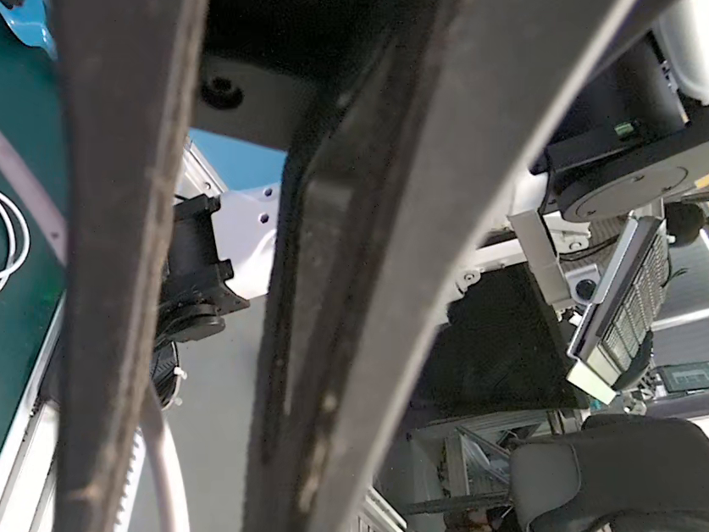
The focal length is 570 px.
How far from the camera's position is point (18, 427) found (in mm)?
344

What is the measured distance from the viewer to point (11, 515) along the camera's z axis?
12.57 inches

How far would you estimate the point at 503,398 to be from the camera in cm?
165.5

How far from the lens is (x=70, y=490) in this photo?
0.056m

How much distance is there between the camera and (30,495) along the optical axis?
0.337 meters

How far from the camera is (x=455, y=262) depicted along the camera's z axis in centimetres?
6.0

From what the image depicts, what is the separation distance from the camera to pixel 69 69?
0.049m

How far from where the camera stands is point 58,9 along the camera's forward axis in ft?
0.158

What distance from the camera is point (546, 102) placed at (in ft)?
0.196
